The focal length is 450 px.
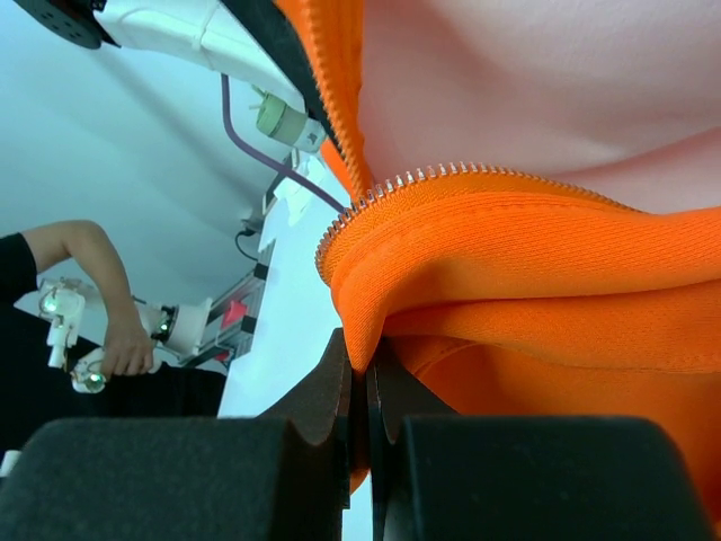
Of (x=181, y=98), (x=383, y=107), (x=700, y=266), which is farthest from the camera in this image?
(x=181, y=98)

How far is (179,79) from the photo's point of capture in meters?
0.92

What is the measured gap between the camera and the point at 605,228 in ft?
0.31

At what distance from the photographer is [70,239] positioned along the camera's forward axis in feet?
3.16

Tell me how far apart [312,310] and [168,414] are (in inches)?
26.04

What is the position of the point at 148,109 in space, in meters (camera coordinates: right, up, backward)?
(-0.494, 0.372, -0.983)

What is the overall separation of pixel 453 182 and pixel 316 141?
784mm

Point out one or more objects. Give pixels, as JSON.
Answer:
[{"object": "zipper teeth", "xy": [452, 173]}]

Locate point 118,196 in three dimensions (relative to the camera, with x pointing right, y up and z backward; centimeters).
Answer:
(-69.4, 22.1, -122.0)

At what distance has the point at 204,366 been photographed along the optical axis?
115.8 cm

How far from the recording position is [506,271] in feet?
0.33

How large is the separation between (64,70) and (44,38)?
0.07 metres

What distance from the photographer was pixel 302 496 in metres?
0.04

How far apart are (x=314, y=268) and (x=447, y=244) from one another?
57.1 cm

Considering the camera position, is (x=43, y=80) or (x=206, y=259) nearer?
(x=43, y=80)

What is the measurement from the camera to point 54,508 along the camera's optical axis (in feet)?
0.10

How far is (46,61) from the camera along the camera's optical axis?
87.2 cm

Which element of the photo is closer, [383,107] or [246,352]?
[383,107]
